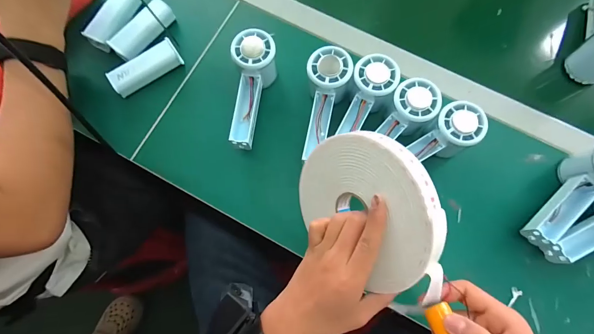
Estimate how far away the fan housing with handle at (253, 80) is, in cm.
39.4
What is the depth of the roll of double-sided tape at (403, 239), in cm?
28.2
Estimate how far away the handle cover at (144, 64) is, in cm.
42.6
